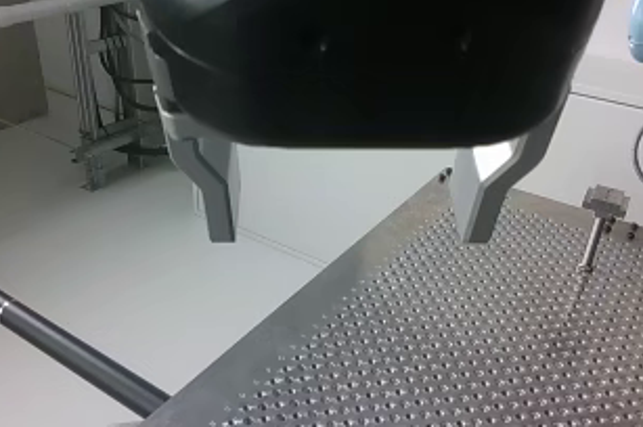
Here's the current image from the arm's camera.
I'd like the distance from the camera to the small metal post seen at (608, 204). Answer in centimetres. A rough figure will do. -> Roughly 70 cm
